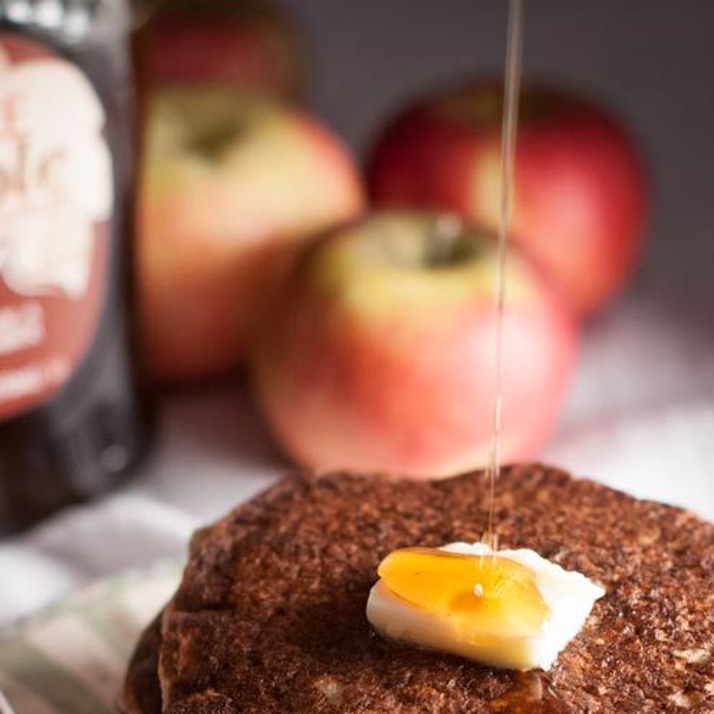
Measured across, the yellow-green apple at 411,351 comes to 7.9cm.
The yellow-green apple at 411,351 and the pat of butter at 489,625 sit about 19.8cm from each other.
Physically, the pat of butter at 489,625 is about 3.6cm in length.
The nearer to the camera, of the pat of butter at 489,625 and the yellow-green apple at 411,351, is the pat of butter.
